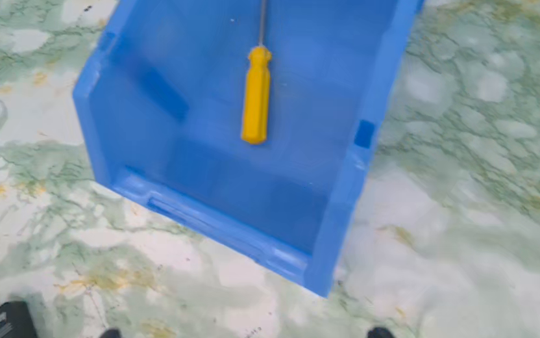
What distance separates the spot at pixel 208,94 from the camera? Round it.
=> Roughly 0.33 metres.
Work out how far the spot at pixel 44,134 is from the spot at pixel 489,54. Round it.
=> Roughly 0.34 metres.
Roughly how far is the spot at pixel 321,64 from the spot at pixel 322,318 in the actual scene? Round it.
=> Roughly 0.16 metres.
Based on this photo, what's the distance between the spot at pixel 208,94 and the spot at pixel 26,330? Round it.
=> Roughly 0.20 metres.
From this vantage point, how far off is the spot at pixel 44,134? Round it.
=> Roughly 0.35 metres.
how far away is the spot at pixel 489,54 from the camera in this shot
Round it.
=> Roughly 0.31 metres.
